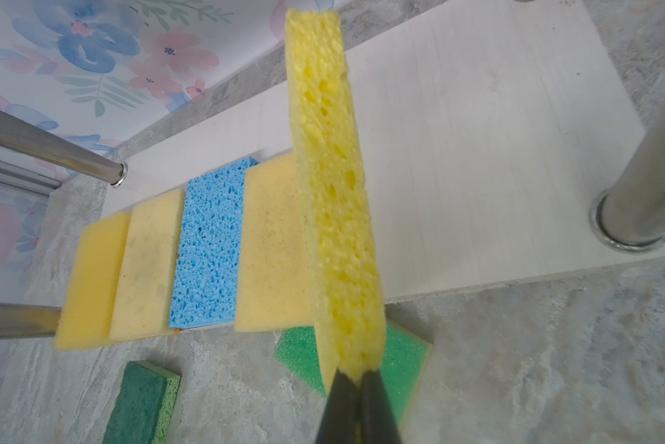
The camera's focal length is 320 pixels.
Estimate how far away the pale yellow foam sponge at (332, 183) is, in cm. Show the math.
Real size ≈ 10.3 cm
Endpoints: (311, 12), (357, 383)
Size in pixels = √((357 - 311)² + (383 - 12)²) = 374 px
Depth = focal length · real size / size in pixels = 320 · 10.3 / 374 = 8.8 cm
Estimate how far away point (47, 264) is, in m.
0.546
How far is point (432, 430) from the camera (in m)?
0.219
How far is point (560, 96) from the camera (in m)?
0.183
